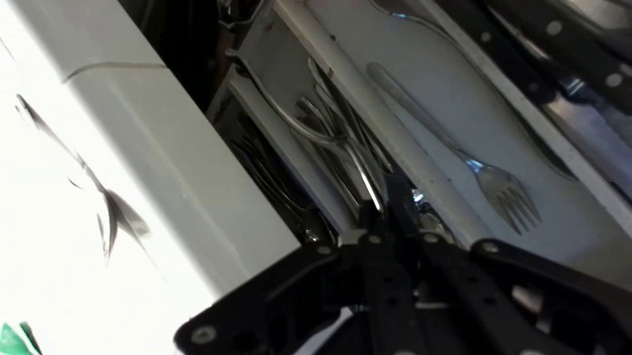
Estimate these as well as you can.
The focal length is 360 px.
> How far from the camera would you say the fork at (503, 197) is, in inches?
About 10.1 inches.
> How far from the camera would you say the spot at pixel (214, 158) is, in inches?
About 7.9 inches.
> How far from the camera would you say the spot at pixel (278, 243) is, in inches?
About 7.6 inches.
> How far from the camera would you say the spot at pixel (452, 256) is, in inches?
About 4.5 inches.
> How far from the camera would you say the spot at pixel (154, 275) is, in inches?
About 7.5 inches.
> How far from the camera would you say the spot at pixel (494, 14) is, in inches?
About 8.0 inches.
